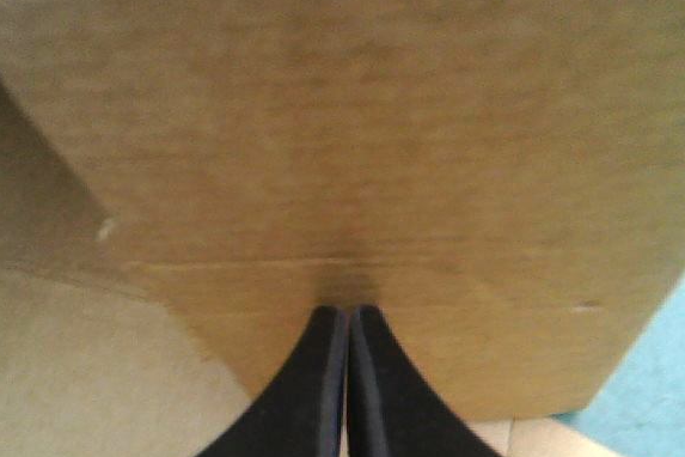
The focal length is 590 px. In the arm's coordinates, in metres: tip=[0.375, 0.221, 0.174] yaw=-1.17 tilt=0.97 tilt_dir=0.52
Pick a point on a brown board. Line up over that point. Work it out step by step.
Brown board: pixel (353, 114)
Where the gripper would land: (382, 444)
Offset right in the image ~ 0.008 m (measured in the arm's xy plane; from this camera angle, the point appears left of the landing spot)
Offset up in the image ~ 0.015 m
Image right, in the arm's axes = (cos(yaw), sin(yaw)) = (cos(-1.17), sin(-1.17)) = (0.390, -0.921)
Image up, in the arm's axes = (-sin(yaw), cos(yaw)) = (0.921, 0.390)
Move = offset right * image right + offset up * image up = 0.008 * (0.390, -0.921) + 0.015 * (0.921, 0.390) = (0.017, -0.002) m
Target = tip + move = (0.375, 0.221) + (0.017, -0.002) = (0.392, 0.219) m
Length of the move = sqrt(0.017**2 + (-0.002)**2) = 0.017 m
Lined up before moving (within 0.02 m)? 0.017 < 0.02, so yes
